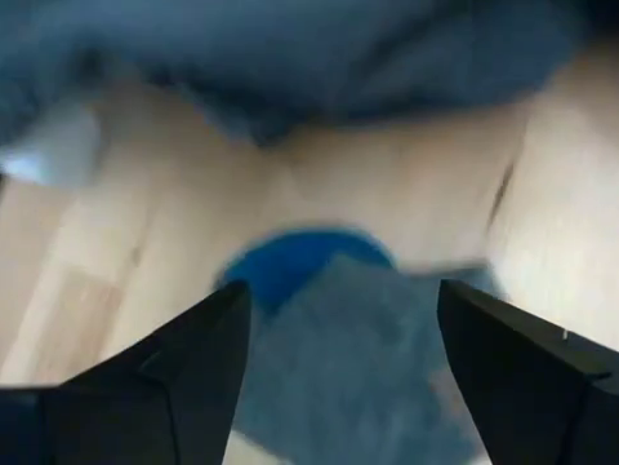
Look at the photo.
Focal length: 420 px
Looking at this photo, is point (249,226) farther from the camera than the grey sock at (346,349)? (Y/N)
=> Y
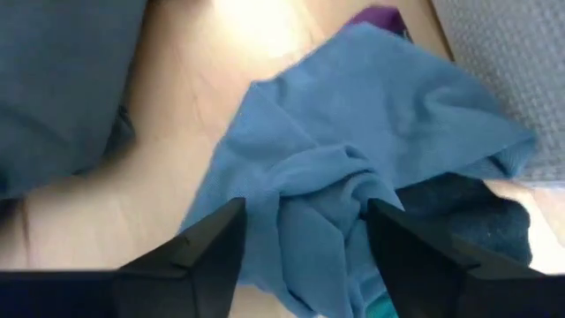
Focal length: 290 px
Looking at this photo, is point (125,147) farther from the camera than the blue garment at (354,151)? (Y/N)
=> Y
